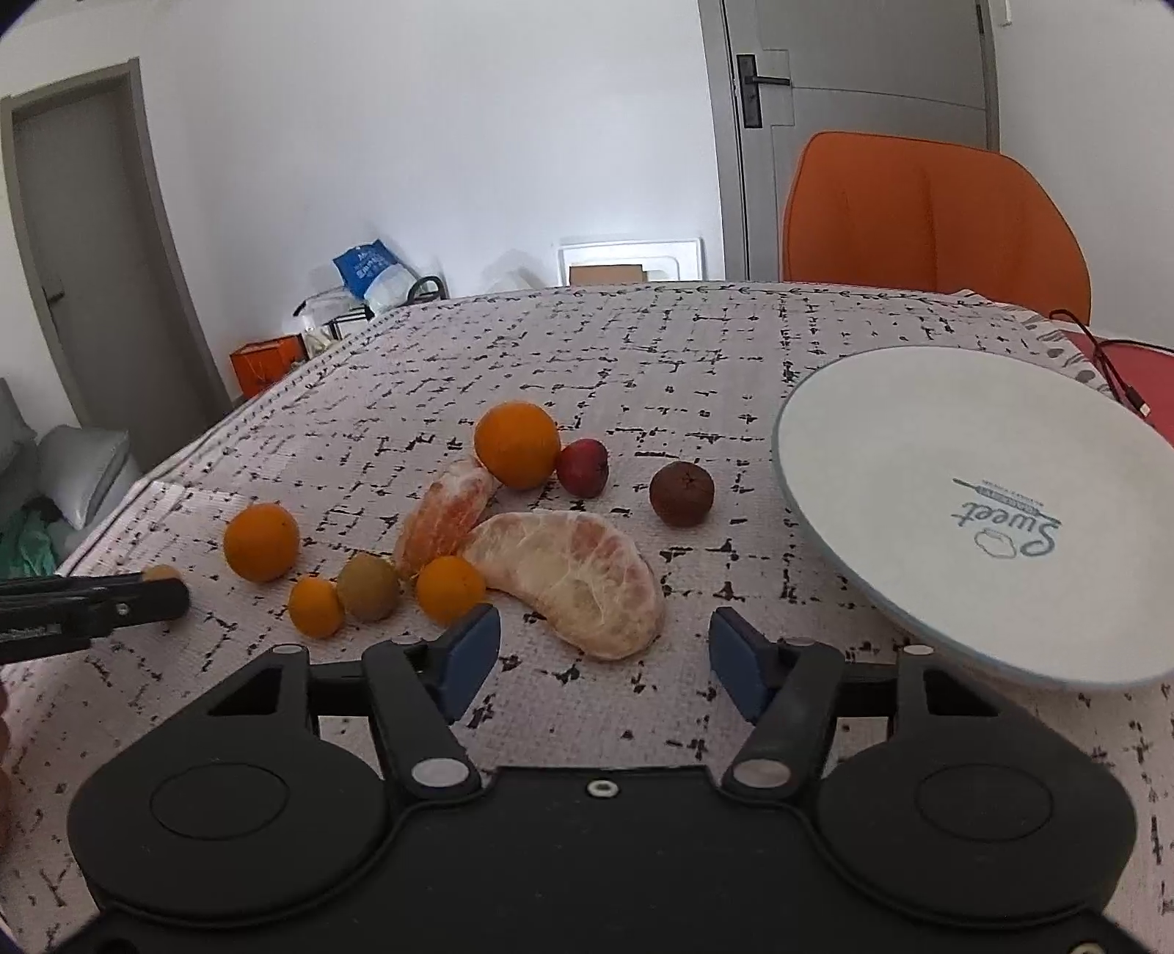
If the white plate near (992, 501) were knocked straight sideways toward the farther of the photo's left and right edges, which edge would it head for, right or left?
[A] left
[B] right
-> [A] left
Would the horizontal pixel coordinate of the centre be larger than that of the white plate near (992, 501)?
[A] yes
[B] no
-> [B] no
